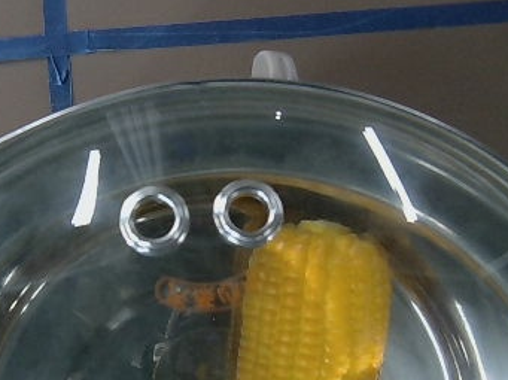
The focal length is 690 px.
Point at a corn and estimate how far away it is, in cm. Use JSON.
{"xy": [316, 303], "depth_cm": 22.3}
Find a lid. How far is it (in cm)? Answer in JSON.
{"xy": [21, 358], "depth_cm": 25.1}
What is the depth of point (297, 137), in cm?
19.5
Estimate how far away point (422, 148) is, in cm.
19.1
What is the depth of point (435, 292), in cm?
24.2
